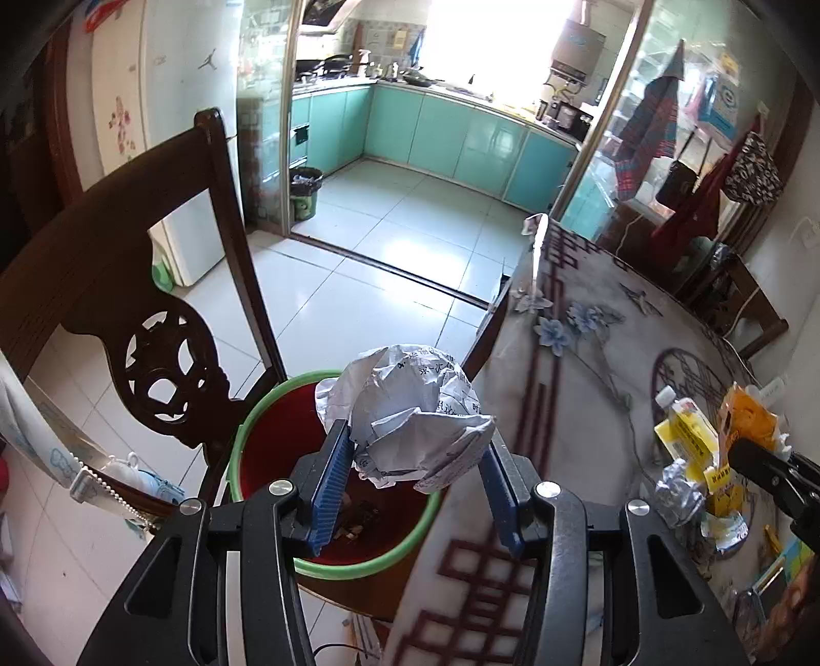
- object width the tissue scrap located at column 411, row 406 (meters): 0.049
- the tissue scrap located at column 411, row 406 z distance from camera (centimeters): 10.8
